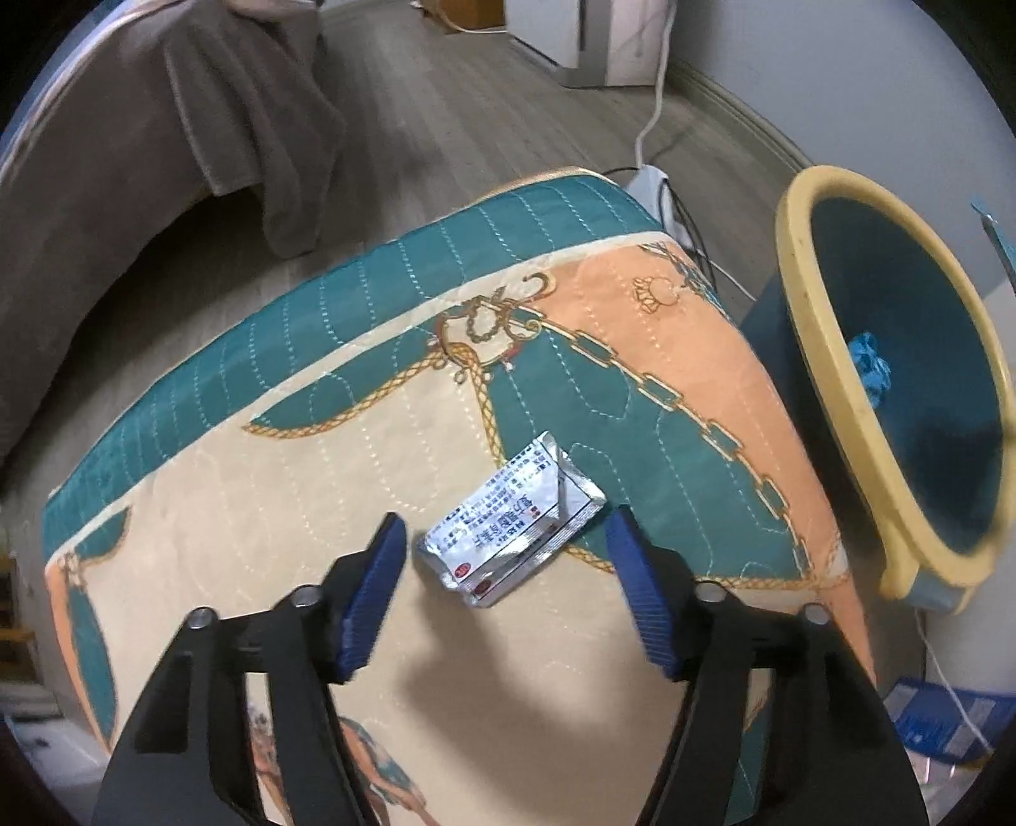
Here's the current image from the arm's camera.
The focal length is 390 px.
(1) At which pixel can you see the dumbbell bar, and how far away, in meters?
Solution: not in the image
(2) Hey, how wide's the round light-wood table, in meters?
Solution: no round light-wood table visible
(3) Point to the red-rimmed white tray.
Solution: no red-rimmed white tray in this image
